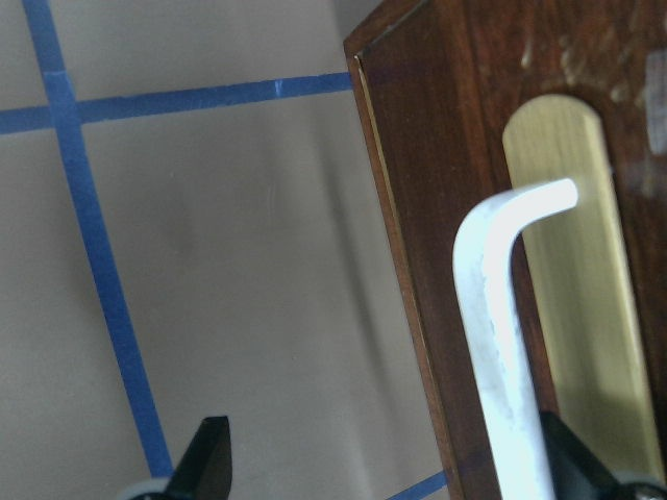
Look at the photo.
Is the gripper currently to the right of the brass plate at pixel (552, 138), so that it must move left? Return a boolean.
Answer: false
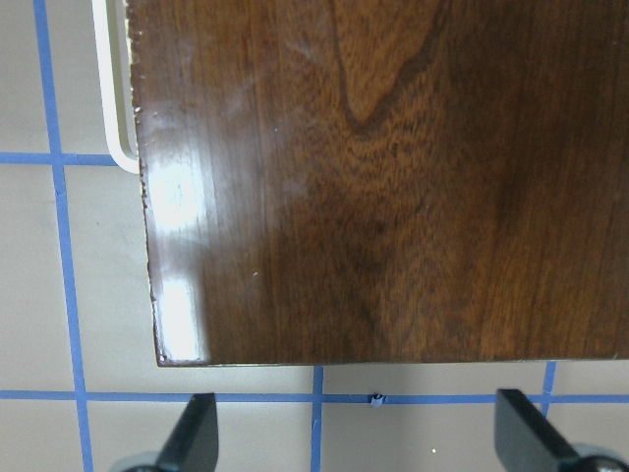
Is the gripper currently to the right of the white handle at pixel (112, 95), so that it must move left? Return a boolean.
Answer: true
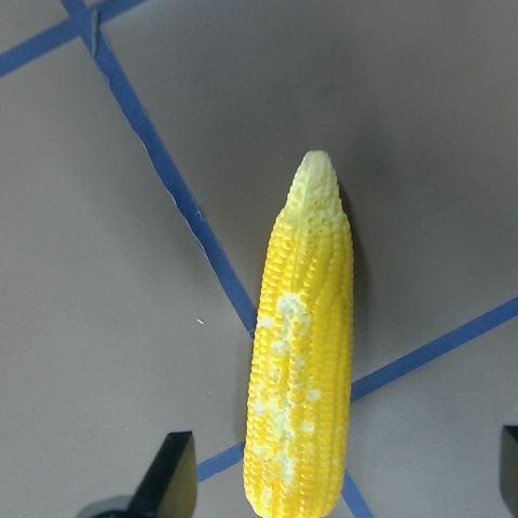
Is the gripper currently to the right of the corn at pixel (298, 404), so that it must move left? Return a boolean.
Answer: true
